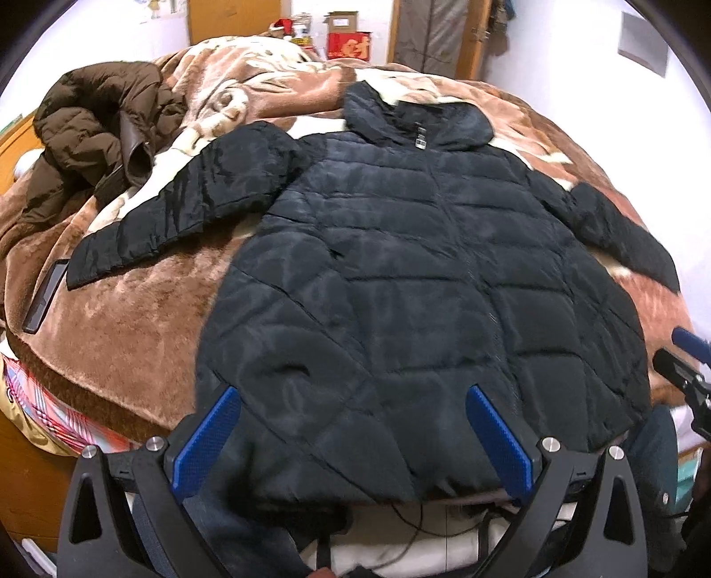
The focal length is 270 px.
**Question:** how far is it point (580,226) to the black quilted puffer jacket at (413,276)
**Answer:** 36 cm.

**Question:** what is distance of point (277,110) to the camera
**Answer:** 55 cm.

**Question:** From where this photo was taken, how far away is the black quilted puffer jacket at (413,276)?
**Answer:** 25 cm.

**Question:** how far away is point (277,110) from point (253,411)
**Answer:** 70 cm.

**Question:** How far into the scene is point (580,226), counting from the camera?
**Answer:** 33 cm.

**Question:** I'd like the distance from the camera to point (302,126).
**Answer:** 51 cm.

